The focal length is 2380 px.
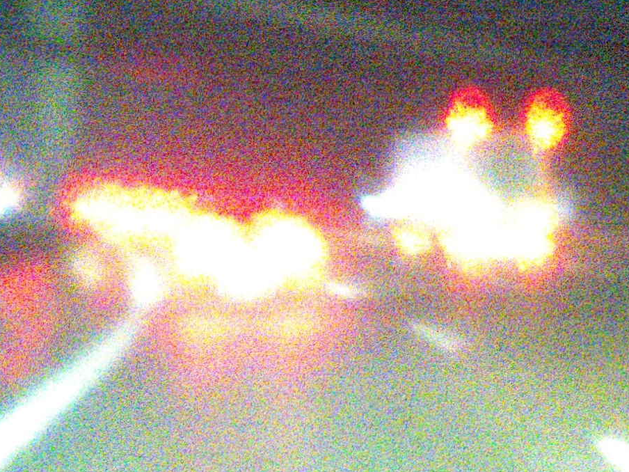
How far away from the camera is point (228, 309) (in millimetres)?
35499

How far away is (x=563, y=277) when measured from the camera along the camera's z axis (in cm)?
6705

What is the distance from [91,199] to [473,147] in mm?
14241

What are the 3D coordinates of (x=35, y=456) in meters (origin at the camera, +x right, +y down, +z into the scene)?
(-1.79, 1.41, 15.37)

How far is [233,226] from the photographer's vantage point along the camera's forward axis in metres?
35.6

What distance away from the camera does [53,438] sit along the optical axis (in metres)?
17.4

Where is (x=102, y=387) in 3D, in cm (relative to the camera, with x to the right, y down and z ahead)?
(-197, 140, 2223)

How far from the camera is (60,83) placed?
185 ft

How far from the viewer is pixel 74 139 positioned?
185 ft

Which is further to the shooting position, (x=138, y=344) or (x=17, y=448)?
(x=138, y=344)

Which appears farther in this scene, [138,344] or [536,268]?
[536,268]

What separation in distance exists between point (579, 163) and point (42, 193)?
57.3 ft

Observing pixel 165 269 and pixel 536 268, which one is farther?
pixel 536 268

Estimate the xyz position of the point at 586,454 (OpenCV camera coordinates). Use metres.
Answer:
(1.80, 1.43, 15.71)

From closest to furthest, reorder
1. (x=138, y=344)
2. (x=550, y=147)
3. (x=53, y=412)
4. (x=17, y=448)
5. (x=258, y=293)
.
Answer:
(x=17, y=448) < (x=53, y=412) < (x=138, y=344) < (x=258, y=293) < (x=550, y=147)

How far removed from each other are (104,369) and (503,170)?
4373 cm

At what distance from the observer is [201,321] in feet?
116

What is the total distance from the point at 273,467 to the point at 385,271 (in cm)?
2044

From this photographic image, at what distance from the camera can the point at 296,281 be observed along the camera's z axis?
35.4m

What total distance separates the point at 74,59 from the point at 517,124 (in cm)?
1547

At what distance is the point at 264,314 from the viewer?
3546cm

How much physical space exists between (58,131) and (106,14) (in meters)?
2.98

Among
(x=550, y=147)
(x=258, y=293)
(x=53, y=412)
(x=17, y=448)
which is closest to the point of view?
(x=17, y=448)
